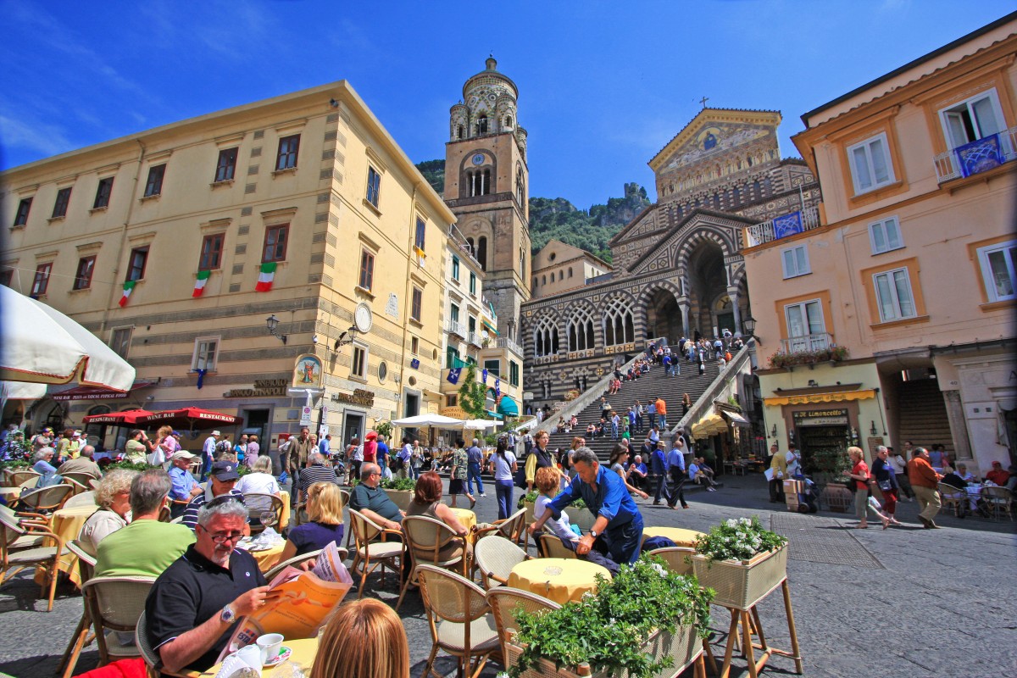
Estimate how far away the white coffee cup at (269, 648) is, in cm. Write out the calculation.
Edges: (269, 633), (269, 664)
True size ≈ 12.2 cm
Size in pixels = 664 - 633 = 31 px
Focal length ≈ 490 px
Distance = focal length · true size / size in pixels = 490 · 12.2 / 31 = 192.8 cm
